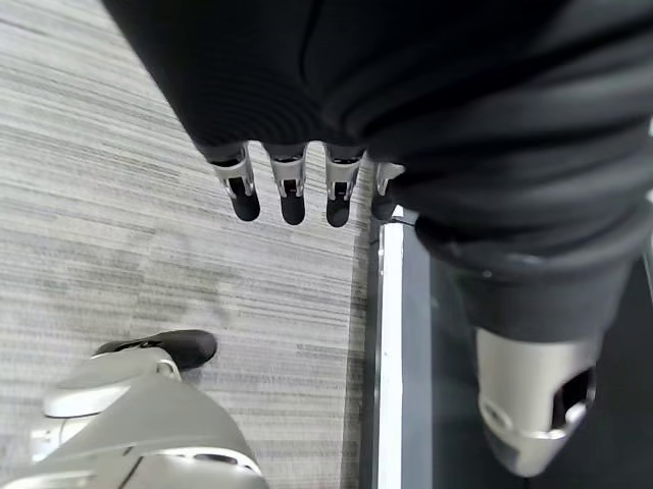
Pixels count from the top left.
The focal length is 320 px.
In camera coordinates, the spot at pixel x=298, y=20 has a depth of five centimetres.
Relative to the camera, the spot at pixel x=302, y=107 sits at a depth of eight centimetres.
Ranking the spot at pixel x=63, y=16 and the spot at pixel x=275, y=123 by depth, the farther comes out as the spot at pixel x=63, y=16.
